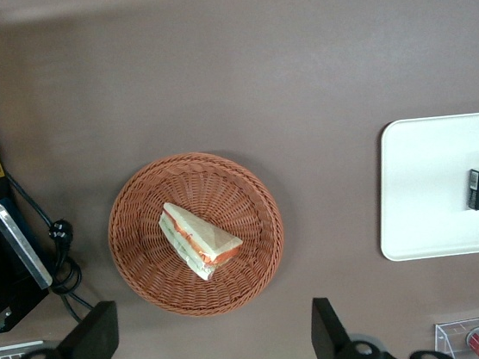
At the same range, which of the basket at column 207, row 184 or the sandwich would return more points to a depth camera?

the basket

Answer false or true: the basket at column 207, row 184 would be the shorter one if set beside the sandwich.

false

